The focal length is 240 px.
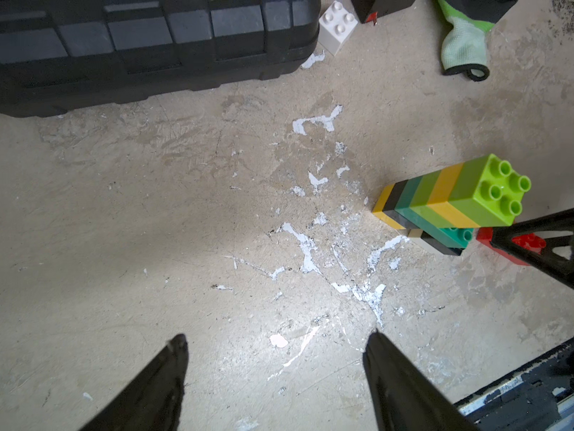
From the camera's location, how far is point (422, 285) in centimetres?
26.6

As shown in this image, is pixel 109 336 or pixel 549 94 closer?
pixel 109 336

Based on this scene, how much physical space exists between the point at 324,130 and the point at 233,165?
0.102 m

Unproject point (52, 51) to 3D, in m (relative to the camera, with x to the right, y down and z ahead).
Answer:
(-0.149, -0.097, 0.148)

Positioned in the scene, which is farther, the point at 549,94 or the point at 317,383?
the point at 549,94

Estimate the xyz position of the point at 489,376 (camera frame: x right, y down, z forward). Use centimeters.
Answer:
(22.5, 16.7, 27.5)

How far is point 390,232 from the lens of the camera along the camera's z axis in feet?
0.862

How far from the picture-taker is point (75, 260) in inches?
8.04

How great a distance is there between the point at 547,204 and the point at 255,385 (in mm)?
398

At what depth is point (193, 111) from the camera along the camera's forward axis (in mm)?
231

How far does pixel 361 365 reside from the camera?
0.247 metres

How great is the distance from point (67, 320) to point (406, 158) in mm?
356

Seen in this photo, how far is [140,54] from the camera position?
162mm

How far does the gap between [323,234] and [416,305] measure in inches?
4.95

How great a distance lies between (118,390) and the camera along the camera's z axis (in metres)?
0.205

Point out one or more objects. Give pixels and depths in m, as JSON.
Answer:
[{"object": "loose white brick", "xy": [338, 26], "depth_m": 0.243}]

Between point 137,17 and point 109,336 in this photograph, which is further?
point 109,336

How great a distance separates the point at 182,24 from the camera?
0.160 m
